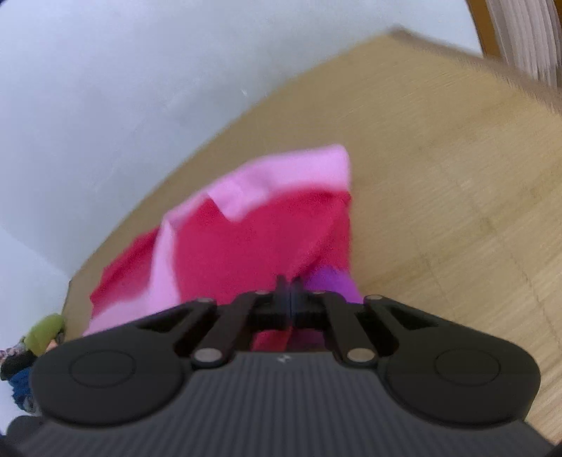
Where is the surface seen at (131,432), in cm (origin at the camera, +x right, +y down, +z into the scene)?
(-3.1, 3.8, 3.4)

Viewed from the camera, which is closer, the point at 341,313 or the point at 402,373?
the point at 402,373

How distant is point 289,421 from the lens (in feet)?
0.139

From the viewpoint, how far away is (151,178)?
636 mm

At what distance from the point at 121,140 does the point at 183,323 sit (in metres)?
0.674

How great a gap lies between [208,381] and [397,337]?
0.173ft

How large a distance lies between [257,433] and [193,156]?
678 millimetres

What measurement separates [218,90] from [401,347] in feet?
2.002

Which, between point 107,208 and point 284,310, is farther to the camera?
point 107,208

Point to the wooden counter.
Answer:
(438, 176)

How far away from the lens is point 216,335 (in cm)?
7.3

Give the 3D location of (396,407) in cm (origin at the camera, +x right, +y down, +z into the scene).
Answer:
(2.3, 3.5, 4.3)

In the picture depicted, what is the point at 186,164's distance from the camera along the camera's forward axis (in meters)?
0.627

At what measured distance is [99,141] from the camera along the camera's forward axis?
523mm

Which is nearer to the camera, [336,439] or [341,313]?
[336,439]

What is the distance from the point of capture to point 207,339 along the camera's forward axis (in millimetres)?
70

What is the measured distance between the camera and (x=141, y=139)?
553mm

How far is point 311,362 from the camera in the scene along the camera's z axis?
0.199ft
